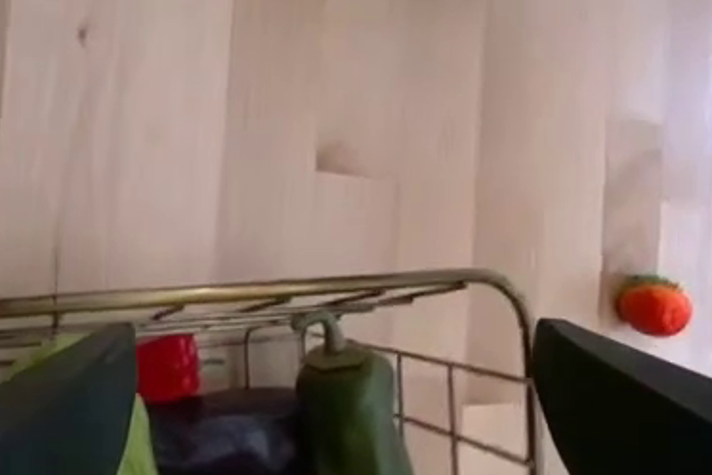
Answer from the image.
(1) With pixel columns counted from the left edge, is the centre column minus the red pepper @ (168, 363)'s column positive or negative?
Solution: positive
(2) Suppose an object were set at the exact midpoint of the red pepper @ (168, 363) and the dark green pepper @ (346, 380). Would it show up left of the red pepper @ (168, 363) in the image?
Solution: no
